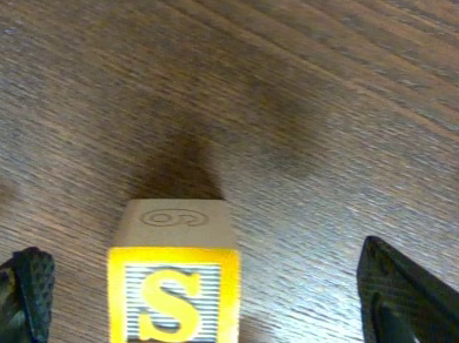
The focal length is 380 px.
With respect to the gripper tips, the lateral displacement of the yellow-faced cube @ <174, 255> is 0.3 centimetres left.
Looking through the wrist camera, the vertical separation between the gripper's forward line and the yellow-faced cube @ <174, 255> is 0.9 centimetres up.
